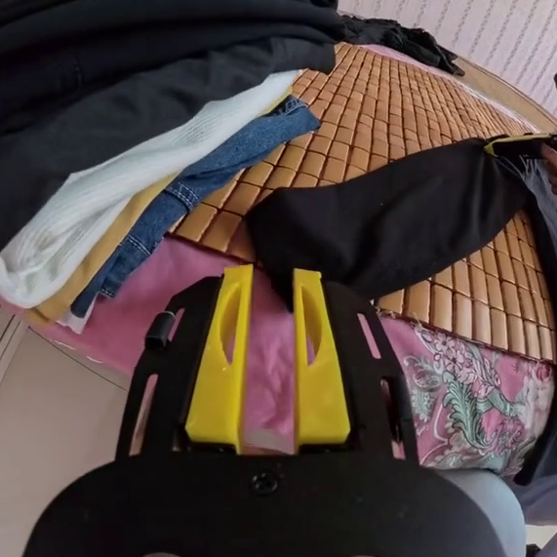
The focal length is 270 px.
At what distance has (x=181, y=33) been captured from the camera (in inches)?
3.68

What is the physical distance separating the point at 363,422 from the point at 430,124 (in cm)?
52.1

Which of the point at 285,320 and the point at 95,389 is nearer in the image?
the point at 285,320

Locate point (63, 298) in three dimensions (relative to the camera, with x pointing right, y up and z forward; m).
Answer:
(-0.134, -0.014, 0.140)

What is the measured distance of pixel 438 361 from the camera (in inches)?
7.59

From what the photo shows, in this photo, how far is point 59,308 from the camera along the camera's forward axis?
0.139m

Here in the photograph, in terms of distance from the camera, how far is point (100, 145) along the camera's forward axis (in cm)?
8.9

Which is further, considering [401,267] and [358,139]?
[358,139]

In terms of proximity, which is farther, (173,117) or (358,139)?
(358,139)

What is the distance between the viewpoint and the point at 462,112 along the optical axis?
482mm

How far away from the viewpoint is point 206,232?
0.220 meters

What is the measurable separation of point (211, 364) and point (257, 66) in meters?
0.156

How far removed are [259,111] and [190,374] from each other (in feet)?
0.564

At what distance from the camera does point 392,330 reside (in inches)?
7.88

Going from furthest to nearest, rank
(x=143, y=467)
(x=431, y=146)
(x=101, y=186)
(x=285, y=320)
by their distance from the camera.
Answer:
(x=431, y=146), (x=285, y=320), (x=101, y=186), (x=143, y=467)

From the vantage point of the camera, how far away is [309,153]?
291 mm

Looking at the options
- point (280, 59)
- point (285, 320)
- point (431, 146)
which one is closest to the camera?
point (280, 59)

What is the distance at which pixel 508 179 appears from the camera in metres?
0.329

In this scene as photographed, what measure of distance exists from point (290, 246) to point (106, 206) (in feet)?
0.451

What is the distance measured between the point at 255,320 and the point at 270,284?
0.031 meters

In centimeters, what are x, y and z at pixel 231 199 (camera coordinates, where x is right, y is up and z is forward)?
(-4.3, 7.2, 24.1)

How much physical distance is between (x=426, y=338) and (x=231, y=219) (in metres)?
0.190

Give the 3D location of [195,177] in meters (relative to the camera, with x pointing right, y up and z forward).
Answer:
(-0.067, 0.082, 0.206)
